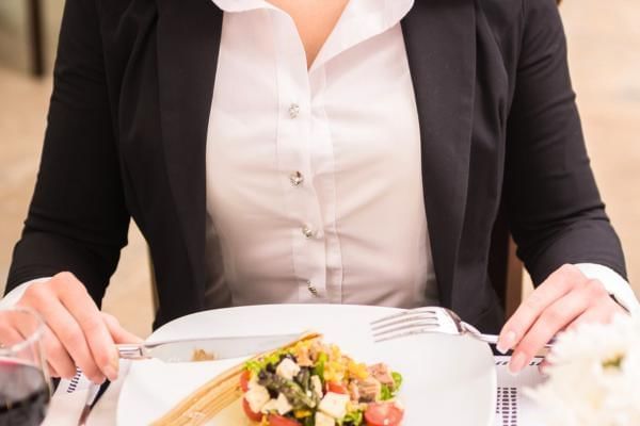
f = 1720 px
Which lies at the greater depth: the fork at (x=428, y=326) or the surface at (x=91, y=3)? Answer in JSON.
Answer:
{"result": "surface at (x=91, y=3)"}
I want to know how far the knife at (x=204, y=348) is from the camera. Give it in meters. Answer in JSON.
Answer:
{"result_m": 1.39}
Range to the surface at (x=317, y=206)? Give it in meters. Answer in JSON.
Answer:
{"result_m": 1.54}
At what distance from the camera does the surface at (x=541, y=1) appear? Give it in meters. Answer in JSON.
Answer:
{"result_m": 1.57}
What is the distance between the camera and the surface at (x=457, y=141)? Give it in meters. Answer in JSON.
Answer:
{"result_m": 1.53}
